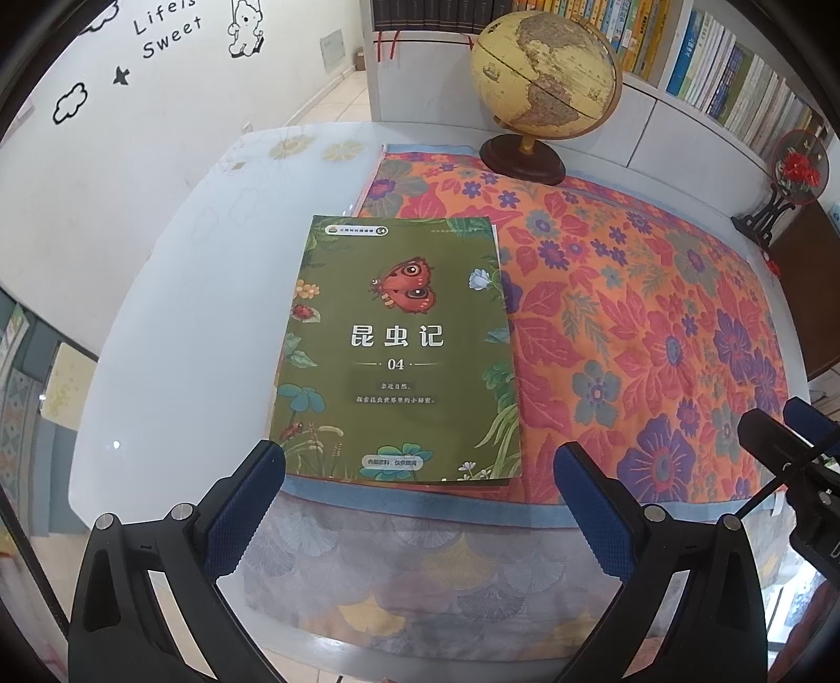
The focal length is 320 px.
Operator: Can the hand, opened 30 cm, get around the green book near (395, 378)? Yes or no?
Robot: Yes.
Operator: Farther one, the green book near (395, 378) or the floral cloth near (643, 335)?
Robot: The floral cloth is farther.
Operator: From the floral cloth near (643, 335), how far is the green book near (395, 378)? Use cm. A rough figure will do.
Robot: Roughly 28 cm in a straight line.
